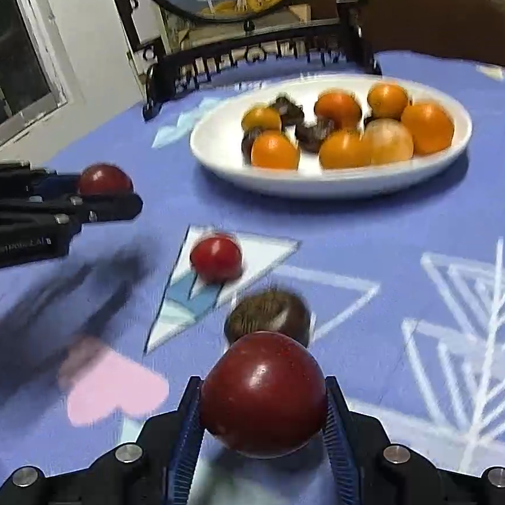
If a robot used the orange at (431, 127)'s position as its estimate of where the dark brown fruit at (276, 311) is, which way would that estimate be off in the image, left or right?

right

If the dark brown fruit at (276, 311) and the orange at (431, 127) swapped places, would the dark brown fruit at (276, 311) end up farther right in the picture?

yes

